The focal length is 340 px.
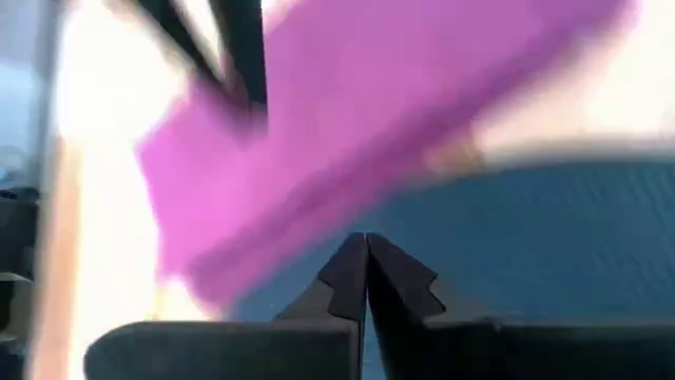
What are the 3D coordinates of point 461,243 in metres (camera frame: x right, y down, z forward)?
(0.048, 0.020, 0.131)

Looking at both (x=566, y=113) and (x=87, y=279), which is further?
(x=87, y=279)

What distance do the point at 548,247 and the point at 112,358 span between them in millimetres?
130

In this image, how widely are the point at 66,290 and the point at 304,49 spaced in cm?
22.4

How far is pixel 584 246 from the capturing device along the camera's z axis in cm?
11.6

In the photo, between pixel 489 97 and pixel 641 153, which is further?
pixel 489 97

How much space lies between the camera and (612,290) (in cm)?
11.1

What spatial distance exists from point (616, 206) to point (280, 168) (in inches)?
5.33

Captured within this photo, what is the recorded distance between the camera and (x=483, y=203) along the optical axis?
0.130 meters

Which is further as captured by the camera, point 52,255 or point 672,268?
point 52,255

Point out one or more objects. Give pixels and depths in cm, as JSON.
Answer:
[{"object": "napkin", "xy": [348, 158], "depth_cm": 15.6}]

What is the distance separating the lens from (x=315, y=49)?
171 millimetres

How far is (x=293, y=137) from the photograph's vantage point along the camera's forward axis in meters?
0.169

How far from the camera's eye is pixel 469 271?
129 millimetres

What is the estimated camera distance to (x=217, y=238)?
181 millimetres

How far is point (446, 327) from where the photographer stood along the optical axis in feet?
0.171

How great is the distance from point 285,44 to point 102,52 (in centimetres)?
15.7

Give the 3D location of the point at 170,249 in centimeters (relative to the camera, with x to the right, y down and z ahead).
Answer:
(-9.4, 3.4, 19.4)
